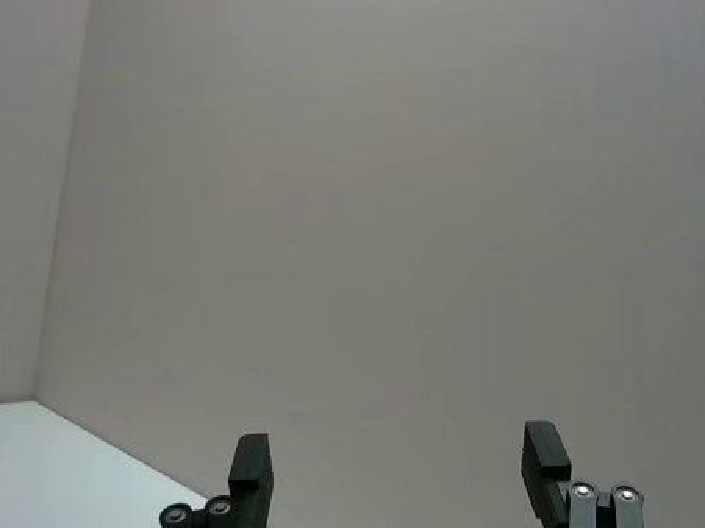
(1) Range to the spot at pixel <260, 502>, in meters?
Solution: 0.149 m.
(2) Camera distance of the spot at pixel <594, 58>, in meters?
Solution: 0.382 m.
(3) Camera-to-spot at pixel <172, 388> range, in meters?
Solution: 0.606 m.
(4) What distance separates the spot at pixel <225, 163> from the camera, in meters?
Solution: 0.579 m.
